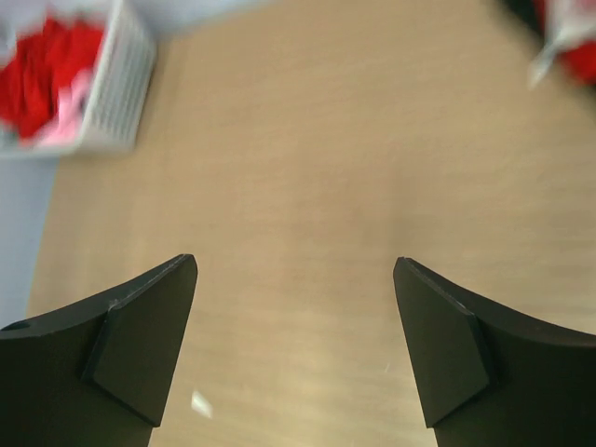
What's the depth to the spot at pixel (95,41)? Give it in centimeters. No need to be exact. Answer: Roughly 56 cm.
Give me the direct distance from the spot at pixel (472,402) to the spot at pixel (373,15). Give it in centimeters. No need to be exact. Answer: Roughly 46 cm.
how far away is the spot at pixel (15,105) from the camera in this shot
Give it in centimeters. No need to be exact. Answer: Roughly 56 cm.
